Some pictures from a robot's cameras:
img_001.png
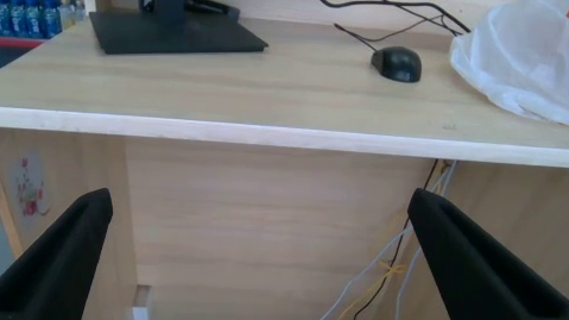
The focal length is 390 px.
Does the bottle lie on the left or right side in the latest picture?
Left
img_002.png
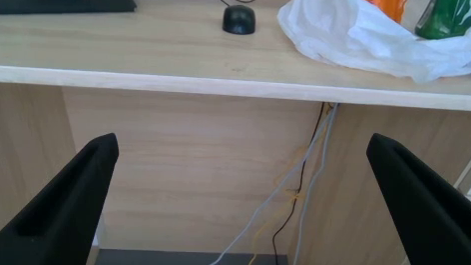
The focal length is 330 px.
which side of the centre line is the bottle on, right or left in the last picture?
Right
